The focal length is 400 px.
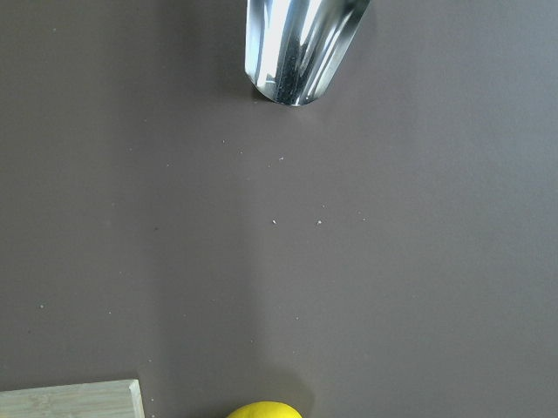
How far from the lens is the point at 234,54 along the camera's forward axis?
35.2cm

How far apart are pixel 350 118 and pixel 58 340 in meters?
0.339

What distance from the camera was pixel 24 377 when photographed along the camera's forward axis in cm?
38.4

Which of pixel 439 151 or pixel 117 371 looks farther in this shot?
pixel 117 371

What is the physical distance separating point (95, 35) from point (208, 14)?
0.341ft

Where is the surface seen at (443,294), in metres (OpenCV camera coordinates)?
(0.143, 0.076, 0.352)

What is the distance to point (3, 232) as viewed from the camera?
377 mm

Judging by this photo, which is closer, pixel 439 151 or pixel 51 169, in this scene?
pixel 439 151

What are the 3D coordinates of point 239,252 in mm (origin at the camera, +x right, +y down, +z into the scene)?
(-37, 40, 362)

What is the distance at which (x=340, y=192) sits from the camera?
1.157 feet

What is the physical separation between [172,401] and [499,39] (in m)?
0.431

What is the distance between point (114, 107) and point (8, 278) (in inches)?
7.53

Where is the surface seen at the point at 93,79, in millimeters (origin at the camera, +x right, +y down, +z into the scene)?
(-167, -115, 362)

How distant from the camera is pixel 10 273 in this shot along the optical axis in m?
0.379

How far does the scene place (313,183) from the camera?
13.93 inches

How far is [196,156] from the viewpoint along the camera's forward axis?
360 millimetres

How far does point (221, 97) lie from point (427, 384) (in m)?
0.314

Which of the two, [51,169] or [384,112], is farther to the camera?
[51,169]

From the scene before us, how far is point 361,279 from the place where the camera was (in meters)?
0.356

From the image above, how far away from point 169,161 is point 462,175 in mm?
256

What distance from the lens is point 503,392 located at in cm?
35.5
